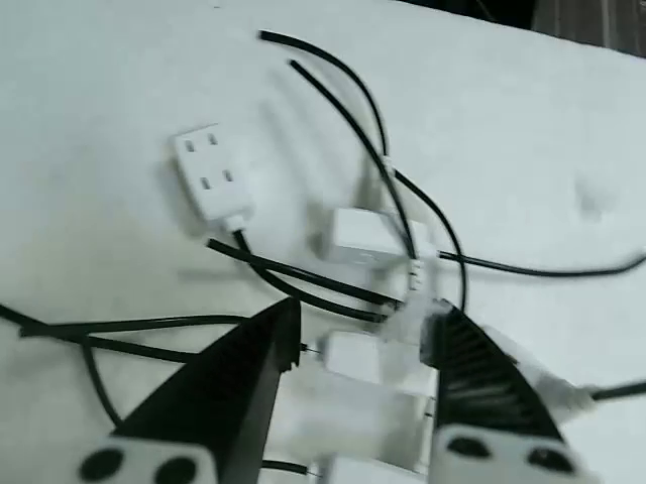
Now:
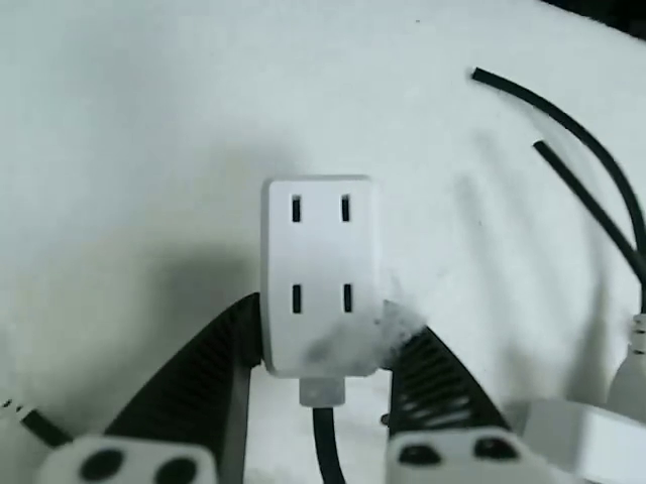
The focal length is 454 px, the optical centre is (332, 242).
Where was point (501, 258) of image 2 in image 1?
[295, 149]
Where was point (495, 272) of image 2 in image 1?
[292, 159]
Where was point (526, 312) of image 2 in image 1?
[317, 179]
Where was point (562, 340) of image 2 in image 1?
[343, 193]
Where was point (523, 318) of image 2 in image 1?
[315, 183]
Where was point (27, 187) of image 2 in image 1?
out of view
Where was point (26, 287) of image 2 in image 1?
out of view
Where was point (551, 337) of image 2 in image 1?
[336, 192]
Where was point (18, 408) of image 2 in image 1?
out of view
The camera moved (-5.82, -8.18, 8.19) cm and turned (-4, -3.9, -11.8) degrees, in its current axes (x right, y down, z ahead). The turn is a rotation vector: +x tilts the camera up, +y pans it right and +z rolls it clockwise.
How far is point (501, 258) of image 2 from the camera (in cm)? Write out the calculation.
Same point in image 1: (295, 149)
Lens distortion: small
Without the rotation = (295, 149) rotated by (4, 3.9, 11.8) degrees = (349, 113)
Shift in x = 349 - 501 = -152 px
Pixels from centre = 349 - 332 = 17 px
Depth = (focal length · move right - pixels from centre · move ahead) / shift = (454 · (-5.82) - 17 · 8.19) / (-152) = (-2642.28 - 139.23) / (-152) = -2781.51 / (-152) = 18.3 cm
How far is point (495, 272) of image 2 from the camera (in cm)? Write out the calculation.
Same point in image 1: (292, 159)
Lens distortion: small
Without the rotation = (292, 159) rotated by (4, 3.9, 11.8) degrees = (344, 123)
Shift in x = 344 - 495 = -151 px
Pixels from centre = 344 - 332 = 12 px
Depth = (focal length · move right - pixels from centre · move ahead) / shift = (454 · (-5.82) - 12 · 8.19) / (-151) = (-2642.28 - 98.28) / (-151) = -2740.56 / (-151) = 18.1 cm
